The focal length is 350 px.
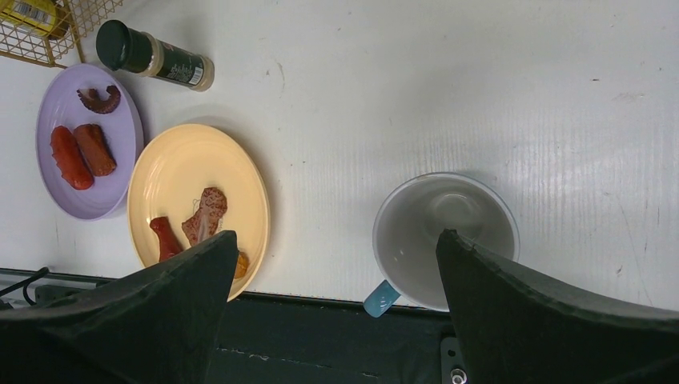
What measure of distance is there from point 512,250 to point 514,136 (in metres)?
0.125

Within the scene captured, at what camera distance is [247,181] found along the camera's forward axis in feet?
1.207

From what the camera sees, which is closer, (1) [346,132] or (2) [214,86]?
(1) [346,132]

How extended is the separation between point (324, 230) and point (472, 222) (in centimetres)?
13.9

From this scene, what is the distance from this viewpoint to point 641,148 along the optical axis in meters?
0.245

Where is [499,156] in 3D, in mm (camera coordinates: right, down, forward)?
(129, -32, 280)

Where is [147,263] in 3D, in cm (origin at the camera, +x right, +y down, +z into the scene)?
(-22.9, 8.1, 40.8)

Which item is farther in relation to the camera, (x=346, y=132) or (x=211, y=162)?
(x=211, y=162)

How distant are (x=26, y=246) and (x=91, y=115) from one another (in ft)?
0.885

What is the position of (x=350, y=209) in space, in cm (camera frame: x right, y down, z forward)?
(1.0, 1.3, 33.2)

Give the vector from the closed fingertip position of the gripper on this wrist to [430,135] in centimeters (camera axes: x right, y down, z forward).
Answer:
(8.0, -7.0, 15.1)

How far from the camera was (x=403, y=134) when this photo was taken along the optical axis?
0.308 metres

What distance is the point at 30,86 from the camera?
1.691 ft

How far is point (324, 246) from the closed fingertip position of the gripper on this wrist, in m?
0.199

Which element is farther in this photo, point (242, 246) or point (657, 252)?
point (242, 246)

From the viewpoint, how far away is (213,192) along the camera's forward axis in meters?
0.380

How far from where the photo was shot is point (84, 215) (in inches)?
17.93

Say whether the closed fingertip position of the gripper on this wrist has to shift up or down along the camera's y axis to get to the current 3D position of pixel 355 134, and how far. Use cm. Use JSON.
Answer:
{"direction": "up", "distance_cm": 7.5}

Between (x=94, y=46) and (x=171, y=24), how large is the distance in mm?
139

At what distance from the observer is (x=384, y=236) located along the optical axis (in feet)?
0.716

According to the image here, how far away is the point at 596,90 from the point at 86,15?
58.2 centimetres

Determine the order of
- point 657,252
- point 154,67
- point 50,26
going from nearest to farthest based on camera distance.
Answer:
1. point 657,252
2. point 154,67
3. point 50,26

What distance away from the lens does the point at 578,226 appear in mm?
262

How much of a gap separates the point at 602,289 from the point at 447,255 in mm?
204

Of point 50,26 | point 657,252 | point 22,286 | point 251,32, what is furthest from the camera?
point 22,286

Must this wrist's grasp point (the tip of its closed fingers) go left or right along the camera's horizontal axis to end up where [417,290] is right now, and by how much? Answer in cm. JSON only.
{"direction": "right", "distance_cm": 4.9}

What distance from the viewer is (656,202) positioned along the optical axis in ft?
0.799
